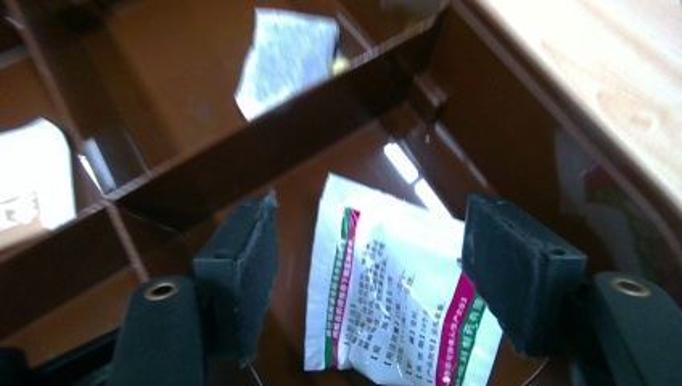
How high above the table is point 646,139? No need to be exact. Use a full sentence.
Measured up from the table, point 646,139 is at 0 centimetres.
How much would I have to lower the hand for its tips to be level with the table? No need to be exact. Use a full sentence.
The tool tip's height over the table is 4 centimetres.
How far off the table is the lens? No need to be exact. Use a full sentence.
The lens's height over the table is 14 centimetres.
